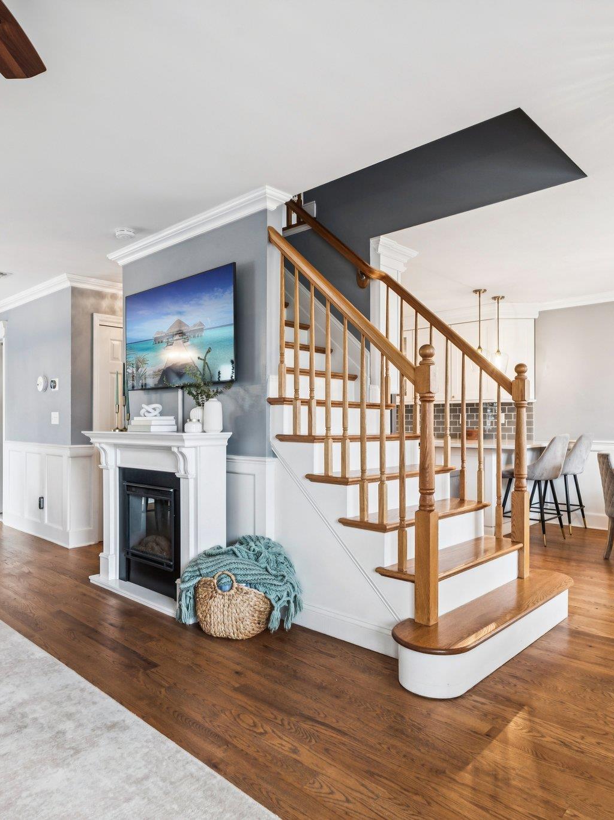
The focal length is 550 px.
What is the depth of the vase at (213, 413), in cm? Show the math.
Opposite edges: (212, 398), (212, 432)
Physical size ≈ 20.8 cm
Size in pixels = 432 − 398 = 34 px
Depth = focal length × physical size ÷ size in pixels = 550 × 20.8 ÷ 34 = 336.5 cm
